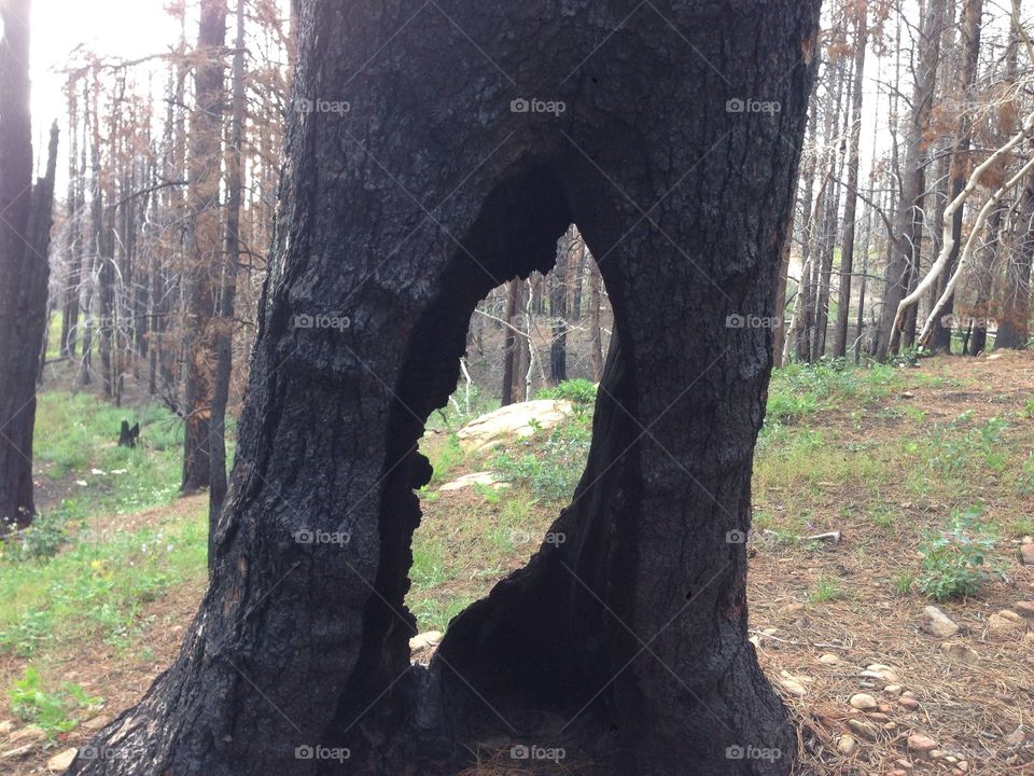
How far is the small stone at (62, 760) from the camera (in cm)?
309.6
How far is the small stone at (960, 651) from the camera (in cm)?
376.6
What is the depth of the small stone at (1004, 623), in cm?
397.9
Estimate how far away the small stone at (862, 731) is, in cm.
305.5
